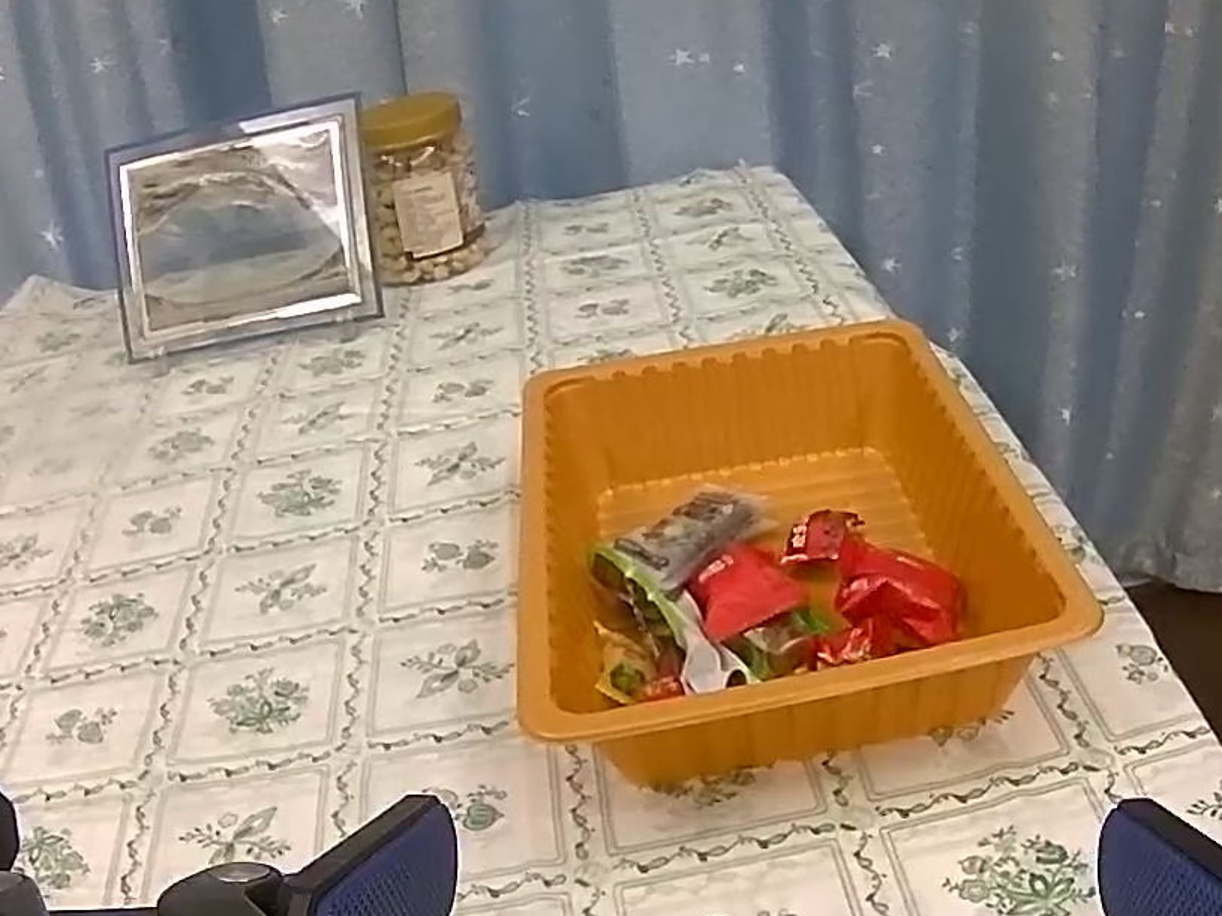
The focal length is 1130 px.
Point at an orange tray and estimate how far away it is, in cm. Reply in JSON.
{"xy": [852, 417], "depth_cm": 61.1}
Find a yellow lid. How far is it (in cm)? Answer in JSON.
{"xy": [410, 119], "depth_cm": 80.4}
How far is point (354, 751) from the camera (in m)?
0.459
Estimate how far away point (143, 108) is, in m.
0.886
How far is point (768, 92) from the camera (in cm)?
99.5
